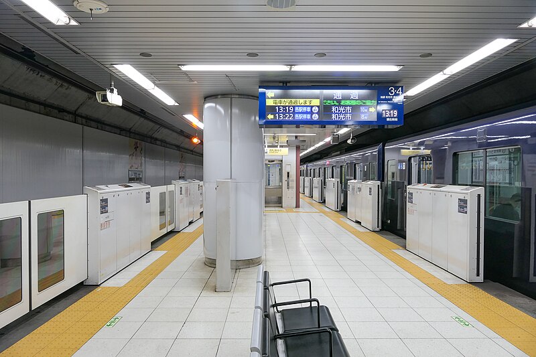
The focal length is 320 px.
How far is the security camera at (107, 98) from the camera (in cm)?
450.0
